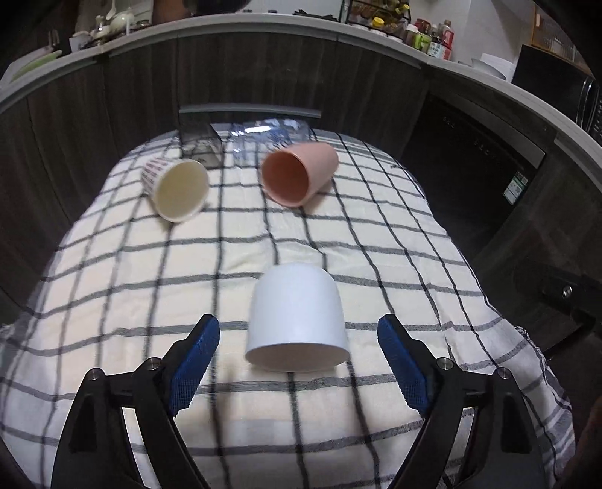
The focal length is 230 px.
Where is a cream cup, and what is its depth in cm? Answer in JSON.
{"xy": [177, 188], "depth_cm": 22.4}
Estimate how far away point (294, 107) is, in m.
0.780
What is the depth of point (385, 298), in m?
0.223
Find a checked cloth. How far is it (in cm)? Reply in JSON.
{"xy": [113, 301], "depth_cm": 16.9}
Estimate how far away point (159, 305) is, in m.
0.179
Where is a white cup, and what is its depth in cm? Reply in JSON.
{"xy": [297, 309], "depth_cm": 12.8}
